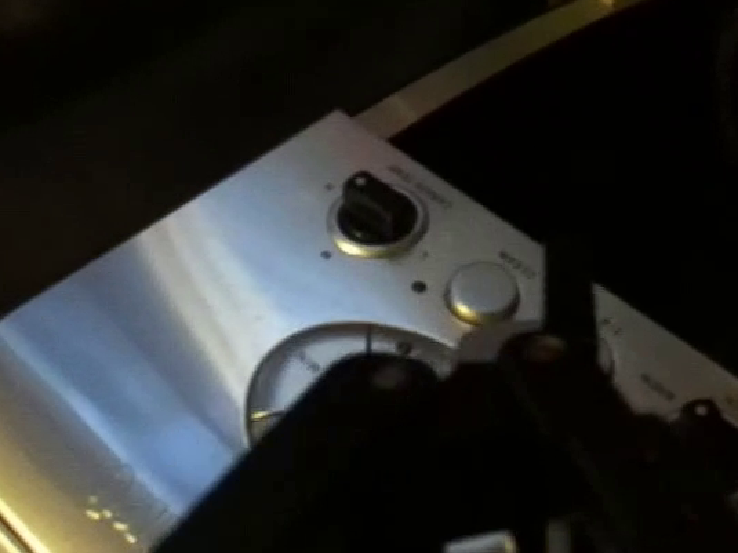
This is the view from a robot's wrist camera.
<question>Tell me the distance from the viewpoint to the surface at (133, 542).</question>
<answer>192 mm</answer>
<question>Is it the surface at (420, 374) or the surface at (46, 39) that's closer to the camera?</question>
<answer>the surface at (420, 374)</answer>
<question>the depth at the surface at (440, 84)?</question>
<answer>301 mm</answer>
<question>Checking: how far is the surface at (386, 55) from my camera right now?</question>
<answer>463 mm</answer>
